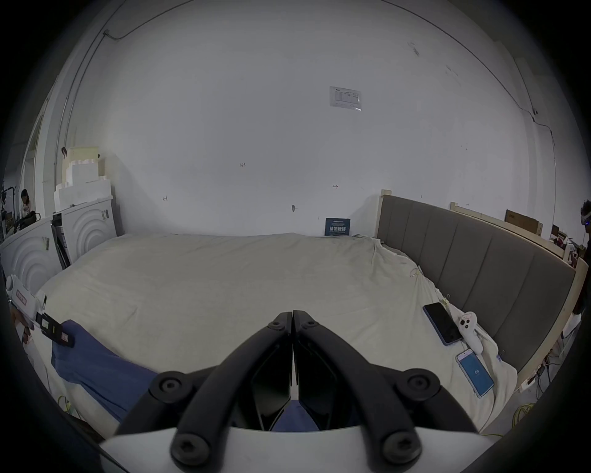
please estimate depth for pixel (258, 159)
1031mm
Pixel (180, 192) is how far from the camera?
1067mm
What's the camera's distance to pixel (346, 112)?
945mm
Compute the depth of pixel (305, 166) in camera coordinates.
1058mm
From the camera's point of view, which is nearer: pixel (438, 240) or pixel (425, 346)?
pixel (425, 346)
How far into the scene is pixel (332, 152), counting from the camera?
1036mm
